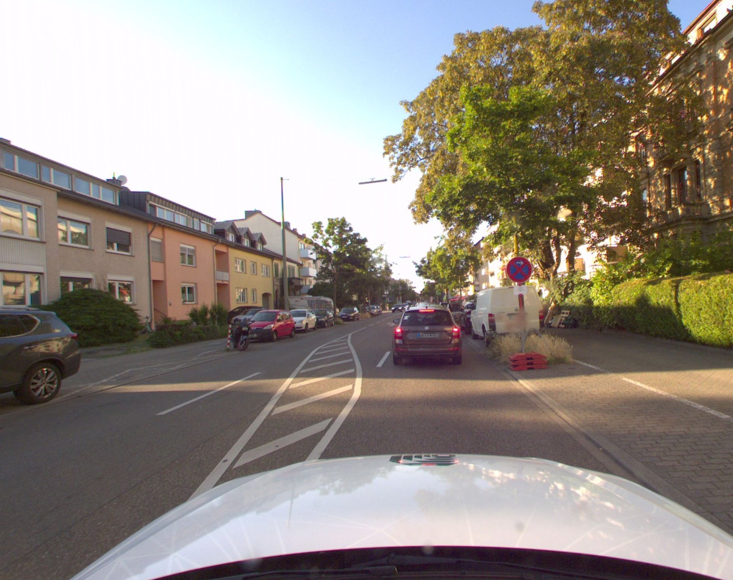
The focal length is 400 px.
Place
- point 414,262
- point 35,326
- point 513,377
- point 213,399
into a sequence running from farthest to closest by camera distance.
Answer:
point 414,262
point 35,326
point 513,377
point 213,399

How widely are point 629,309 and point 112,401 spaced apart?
13.5 m

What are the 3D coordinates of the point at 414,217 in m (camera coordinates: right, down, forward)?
(2.49, -3.44, 19.50)

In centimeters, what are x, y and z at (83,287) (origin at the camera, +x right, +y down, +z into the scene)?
(-1576, -9, 2528)

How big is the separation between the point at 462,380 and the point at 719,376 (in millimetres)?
4475

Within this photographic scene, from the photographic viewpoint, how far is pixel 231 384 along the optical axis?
28.8 ft

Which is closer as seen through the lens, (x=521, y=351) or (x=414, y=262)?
(x=521, y=351)

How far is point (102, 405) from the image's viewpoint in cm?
781

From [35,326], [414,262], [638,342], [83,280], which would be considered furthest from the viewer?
[414,262]

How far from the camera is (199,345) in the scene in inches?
771

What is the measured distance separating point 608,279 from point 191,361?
583 inches

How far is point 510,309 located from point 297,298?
141ft

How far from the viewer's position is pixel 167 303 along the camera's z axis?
103ft

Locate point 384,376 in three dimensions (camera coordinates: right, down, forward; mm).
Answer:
(440, 1822, 8566)

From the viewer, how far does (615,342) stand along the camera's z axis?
11.3 metres

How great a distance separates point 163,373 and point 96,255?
57.9ft

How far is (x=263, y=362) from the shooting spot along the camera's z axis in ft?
39.9

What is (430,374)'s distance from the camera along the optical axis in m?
8.68

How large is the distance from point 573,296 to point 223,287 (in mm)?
33003

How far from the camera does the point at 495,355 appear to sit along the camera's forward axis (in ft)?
34.2

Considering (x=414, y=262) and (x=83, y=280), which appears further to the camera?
(x=414, y=262)

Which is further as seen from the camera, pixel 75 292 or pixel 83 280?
pixel 83 280

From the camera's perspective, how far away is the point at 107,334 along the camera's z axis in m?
21.1
